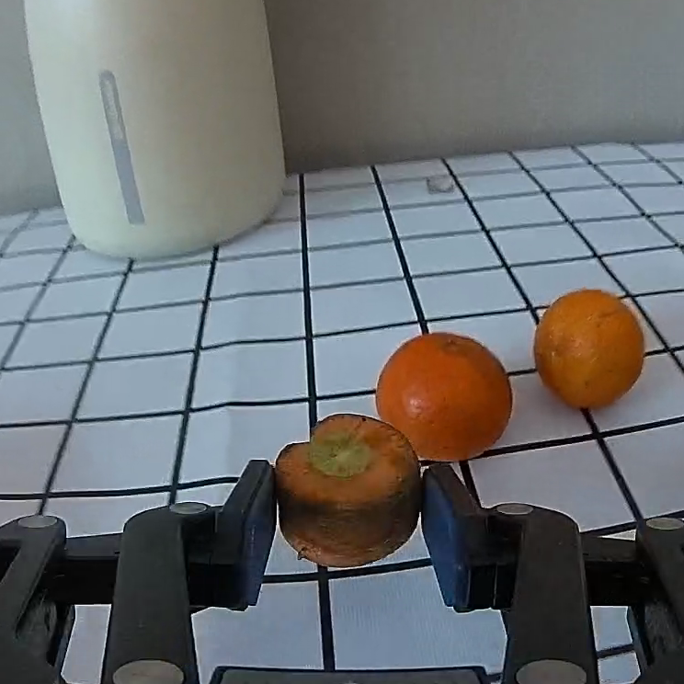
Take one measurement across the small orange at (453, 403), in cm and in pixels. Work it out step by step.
Actual size ≈ 4.2 cm
Endpoints: (397, 348), (494, 443)
Apparent size = √((494 - 397)² + (443 - 348)²) = 136 px
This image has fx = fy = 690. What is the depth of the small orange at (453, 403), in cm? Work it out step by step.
Depth = focal length · actual size / apparent size = 690 · 4.2 / 136 = 21.3 cm
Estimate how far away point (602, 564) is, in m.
0.091
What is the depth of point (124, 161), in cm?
32.1
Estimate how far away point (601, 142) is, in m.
0.473
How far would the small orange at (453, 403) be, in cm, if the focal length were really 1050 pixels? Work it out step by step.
Depth = focal length · actual size / apparent size = 1050 · 4.2 / 136 = 32.4 cm
